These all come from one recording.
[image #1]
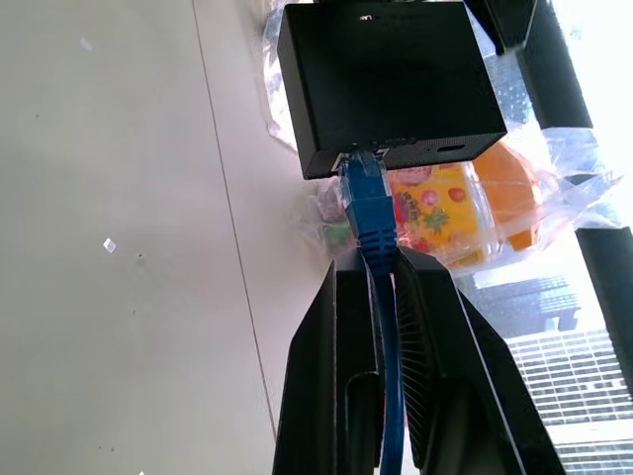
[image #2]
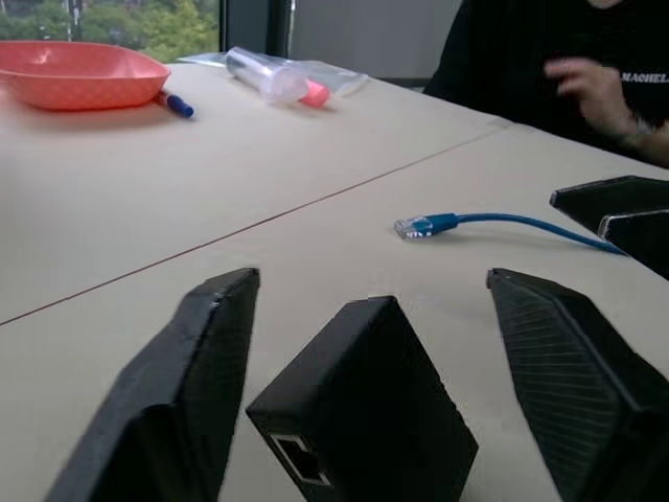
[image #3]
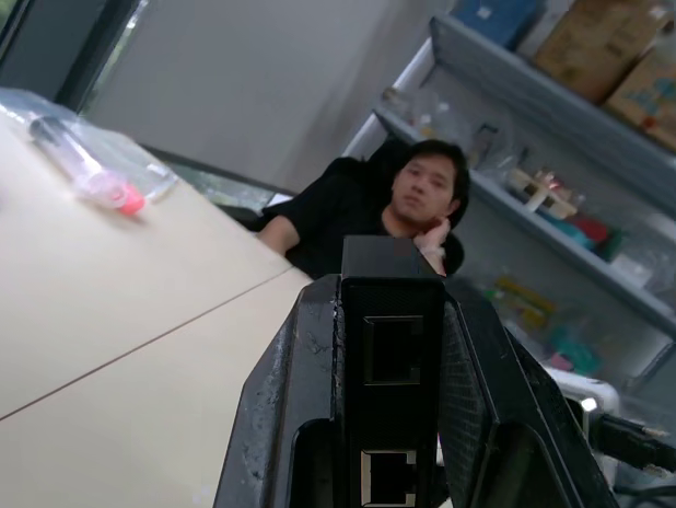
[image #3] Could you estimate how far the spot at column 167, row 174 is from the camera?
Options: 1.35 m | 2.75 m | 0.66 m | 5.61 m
0.66 m

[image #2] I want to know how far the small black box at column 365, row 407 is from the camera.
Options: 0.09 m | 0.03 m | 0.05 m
0.09 m

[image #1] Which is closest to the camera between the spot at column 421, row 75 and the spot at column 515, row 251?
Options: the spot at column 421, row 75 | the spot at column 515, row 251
the spot at column 421, row 75

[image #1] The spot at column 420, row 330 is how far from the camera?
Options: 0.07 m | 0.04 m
0.07 m

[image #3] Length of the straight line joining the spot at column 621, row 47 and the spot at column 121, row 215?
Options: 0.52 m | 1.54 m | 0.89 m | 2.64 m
1.54 m

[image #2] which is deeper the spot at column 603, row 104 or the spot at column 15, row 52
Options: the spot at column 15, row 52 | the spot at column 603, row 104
the spot at column 603, row 104

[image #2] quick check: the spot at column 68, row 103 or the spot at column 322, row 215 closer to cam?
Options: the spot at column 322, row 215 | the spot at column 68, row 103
the spot at column 322, row 215

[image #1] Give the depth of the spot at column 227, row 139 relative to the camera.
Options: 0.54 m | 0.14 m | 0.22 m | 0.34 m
0.34 m

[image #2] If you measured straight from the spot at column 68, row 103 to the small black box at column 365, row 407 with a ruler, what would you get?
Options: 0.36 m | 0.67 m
0.36 m

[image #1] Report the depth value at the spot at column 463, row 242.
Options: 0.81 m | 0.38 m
0.38 m

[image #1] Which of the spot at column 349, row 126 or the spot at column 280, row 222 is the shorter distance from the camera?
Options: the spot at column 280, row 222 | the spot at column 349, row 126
the spot at column 349, row 126

